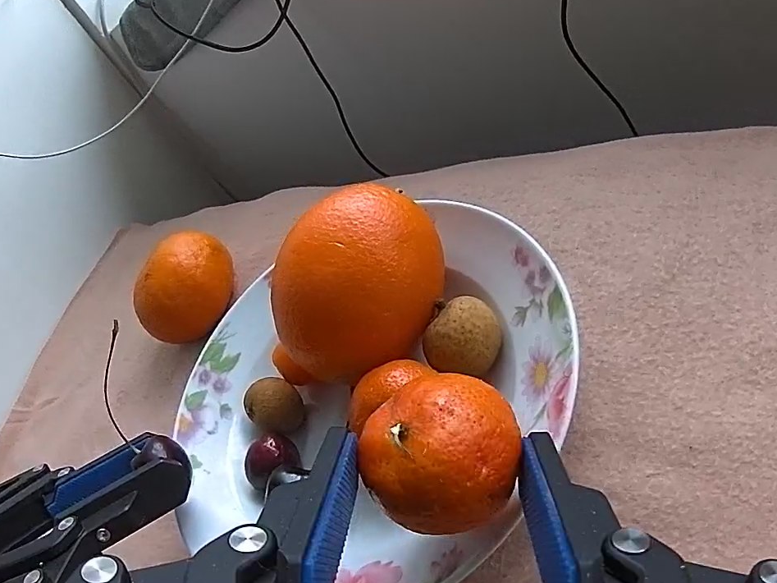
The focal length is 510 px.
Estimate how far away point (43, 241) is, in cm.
41.1
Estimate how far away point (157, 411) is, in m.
0.276
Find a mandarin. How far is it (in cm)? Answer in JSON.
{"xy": [440, 450], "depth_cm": 10.4}
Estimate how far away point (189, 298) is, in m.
0.265
